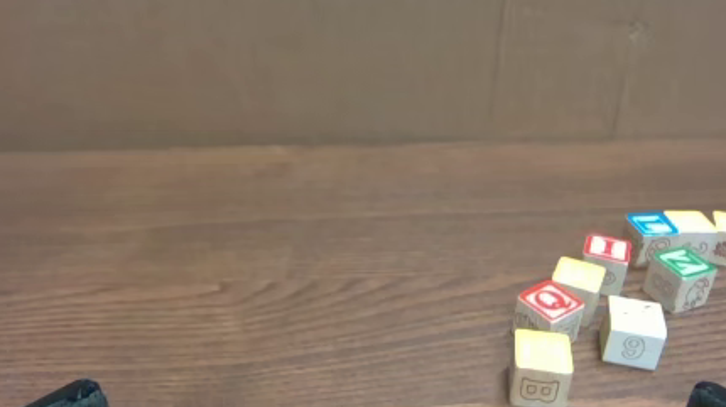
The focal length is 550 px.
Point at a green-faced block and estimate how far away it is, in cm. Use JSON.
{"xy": [682, 277], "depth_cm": 35.5}
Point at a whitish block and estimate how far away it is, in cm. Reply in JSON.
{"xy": [633, 331], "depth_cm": 31.3}
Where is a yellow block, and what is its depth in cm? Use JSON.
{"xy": [547, 363], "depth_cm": 29.0}
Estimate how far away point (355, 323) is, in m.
0.362
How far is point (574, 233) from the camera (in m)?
0.456
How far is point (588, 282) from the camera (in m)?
0.349
